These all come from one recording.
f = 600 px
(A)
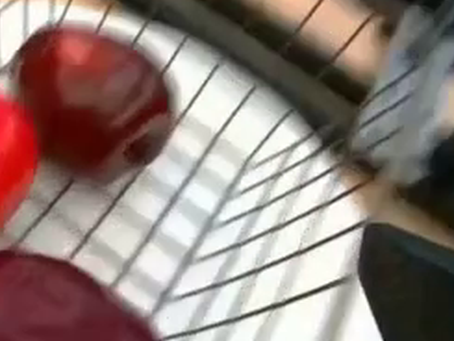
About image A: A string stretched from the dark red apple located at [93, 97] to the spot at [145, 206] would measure 9cm.
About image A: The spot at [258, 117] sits 41cm from the camera.
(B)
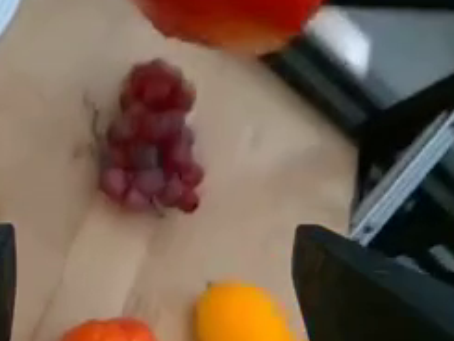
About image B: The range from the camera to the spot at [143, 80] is 41cm.
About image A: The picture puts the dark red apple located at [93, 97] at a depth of 27cm.
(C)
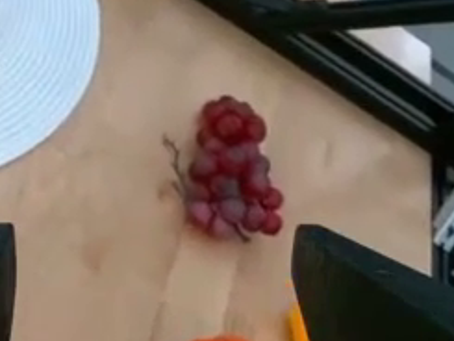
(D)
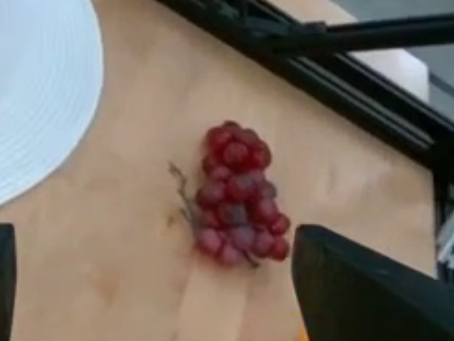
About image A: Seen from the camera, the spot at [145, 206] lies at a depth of 33cm.
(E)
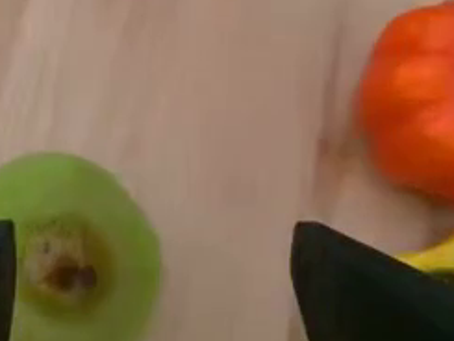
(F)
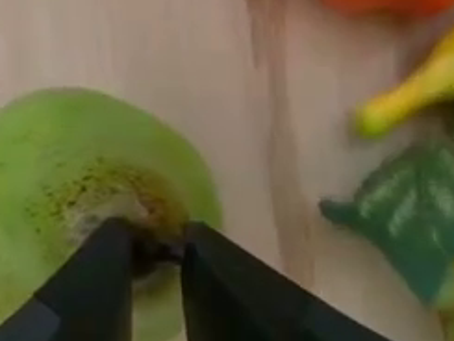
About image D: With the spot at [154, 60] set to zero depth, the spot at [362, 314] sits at -44cm.
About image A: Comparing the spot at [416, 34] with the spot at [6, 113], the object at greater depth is the spot at [416, 34].
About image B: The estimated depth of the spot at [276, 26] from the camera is 17cm.
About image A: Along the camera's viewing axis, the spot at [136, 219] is 33cm out.
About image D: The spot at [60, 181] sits 41cm from the camera.
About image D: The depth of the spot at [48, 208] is 39cm.
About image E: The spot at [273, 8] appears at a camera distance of 28cm.
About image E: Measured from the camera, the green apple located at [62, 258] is 15cm away.
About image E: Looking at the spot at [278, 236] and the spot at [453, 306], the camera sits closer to the spot at [453, 306].
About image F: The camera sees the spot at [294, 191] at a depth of 20cm.
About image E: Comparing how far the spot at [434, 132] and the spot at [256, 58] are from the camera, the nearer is the spot at [434, 132].
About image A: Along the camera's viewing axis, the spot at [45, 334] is 21cm out.
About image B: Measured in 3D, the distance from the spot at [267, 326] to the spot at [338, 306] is 29cm.
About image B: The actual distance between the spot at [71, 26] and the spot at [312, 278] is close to 37cm.
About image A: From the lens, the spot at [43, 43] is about 28cm away.
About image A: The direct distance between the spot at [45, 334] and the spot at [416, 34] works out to 41cm.
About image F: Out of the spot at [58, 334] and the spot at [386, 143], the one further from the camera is the spot at [386, 143].
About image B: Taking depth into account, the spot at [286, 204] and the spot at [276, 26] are 36cm apart.
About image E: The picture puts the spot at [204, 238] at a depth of 25cm.
